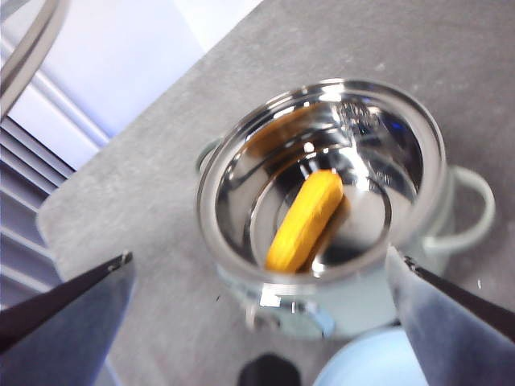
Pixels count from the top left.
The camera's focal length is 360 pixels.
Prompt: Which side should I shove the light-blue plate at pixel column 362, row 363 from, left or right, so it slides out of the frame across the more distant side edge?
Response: right

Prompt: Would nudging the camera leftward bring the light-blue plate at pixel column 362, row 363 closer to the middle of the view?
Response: no

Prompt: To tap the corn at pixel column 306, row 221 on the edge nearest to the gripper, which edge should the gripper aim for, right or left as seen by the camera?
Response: left

